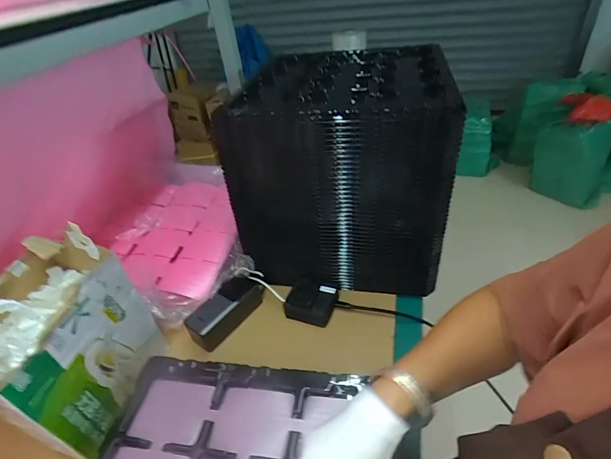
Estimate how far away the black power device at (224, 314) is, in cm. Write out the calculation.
Opposite edges: (194, 341), (258, 282)
True size ≈ 15.1 cm
Size in the image = √((258 - 194)² + (341 - 282)²) = 87 px
Focal length ≈ 360 px
Depth = focal length × true size / size in the image = 360 × 15.1 / 87 = 62.5 cm
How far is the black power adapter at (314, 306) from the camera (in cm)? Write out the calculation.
Opposite edges: (287, 295), (333, 310)
True size ≈ 8.4 cm
Size in the image = √((333 - 287)² + (310 - 295)²) = 48 px
Depth = focal length × true size / size in the image = 360 × 8.4 / 48 = 63.0 cm
